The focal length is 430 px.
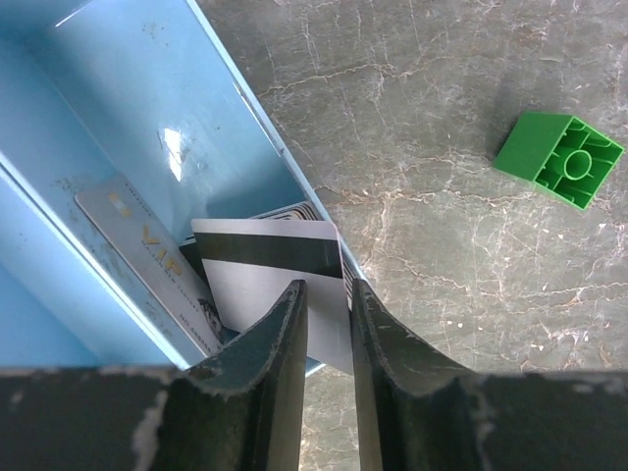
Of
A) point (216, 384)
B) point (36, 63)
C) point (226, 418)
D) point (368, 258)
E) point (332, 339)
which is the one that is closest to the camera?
point (226, 418)

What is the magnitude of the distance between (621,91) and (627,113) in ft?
0.041

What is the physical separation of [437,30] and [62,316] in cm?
23.2

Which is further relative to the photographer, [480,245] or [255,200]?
[480,245]

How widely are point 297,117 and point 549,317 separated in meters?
0.194

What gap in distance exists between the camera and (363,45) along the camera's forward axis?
19.5cm

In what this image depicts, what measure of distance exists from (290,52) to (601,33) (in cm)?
15.5

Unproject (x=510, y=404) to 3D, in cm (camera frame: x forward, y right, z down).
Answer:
(3.1, 1.5, 1.3)

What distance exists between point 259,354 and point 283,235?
66mm

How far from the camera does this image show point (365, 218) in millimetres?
222

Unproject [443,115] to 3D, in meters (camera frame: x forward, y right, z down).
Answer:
(0.209, 0.065, -0.060)

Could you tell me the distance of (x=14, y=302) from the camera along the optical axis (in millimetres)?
205

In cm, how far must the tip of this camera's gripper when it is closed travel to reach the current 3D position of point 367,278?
8.8

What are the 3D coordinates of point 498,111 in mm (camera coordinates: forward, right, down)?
(211, 94, -63)

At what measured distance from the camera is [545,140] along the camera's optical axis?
182mm

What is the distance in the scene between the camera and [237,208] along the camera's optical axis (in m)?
0.212

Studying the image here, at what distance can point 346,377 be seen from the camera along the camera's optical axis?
25.3cm

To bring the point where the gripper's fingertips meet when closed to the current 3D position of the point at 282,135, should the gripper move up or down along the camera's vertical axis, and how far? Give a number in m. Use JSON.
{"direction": "up", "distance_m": 0.067}

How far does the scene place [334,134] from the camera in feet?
0.680

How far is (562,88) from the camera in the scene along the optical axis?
8.26 inches

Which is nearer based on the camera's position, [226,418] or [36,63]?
[226,418]

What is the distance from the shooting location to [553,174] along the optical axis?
7.45 inches

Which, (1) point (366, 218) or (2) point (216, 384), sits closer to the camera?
(2) point (216, 384)

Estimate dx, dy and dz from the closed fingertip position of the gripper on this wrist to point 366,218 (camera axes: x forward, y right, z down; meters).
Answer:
(0.073, 0.022, -0.028)

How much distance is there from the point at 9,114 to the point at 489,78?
0.656 ft

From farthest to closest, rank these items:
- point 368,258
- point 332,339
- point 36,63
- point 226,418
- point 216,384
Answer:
point 368,258 > point 36,63 > point 332,339 > point 216,384 > point 226,418

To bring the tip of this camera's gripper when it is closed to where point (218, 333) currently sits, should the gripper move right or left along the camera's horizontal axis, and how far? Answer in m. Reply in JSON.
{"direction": "left", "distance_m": 0.048}
